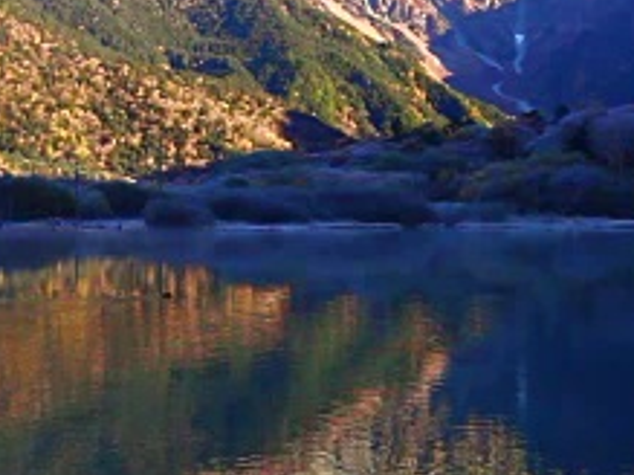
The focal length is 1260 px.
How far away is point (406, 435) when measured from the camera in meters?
15.5

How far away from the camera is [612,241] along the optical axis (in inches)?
3066

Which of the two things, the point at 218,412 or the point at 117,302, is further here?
the point at 117,302

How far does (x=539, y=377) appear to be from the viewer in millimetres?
20049

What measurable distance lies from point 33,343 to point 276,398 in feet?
26.3

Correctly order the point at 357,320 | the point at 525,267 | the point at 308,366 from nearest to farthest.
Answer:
the point at 308,366 < the point at 357,320 < the point at 525,267

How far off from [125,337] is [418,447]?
11.8 metres

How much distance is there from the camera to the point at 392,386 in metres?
19.2

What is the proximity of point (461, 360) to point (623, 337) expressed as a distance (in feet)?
17.0

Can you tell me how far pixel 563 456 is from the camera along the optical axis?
1438 cm

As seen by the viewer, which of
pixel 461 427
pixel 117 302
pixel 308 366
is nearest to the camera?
pixel 461 427

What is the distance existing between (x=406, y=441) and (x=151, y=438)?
305 centimetres

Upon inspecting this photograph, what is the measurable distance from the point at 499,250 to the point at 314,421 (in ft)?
177

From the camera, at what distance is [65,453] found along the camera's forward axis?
47.3 feet

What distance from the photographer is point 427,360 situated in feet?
72.1

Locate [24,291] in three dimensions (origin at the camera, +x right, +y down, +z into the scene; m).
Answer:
(-8.93, 1.63, 38.47)

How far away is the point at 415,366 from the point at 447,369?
1.98 feet

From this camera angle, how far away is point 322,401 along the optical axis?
17.8 m

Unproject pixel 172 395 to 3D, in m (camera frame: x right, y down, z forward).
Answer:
(-2.09, 2.28, 18.29)

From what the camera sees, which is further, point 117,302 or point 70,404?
point 117,302

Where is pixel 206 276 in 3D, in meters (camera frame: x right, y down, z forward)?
(-3.98, 1.41, 45.63)

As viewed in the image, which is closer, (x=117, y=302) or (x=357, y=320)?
(x=357, y=320)

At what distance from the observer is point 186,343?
2432 cm
